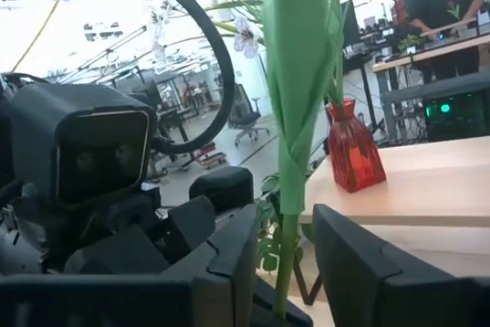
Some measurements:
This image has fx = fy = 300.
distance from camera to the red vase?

36.9 centimetres.

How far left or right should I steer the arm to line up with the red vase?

Right by 11.4 centimetres.

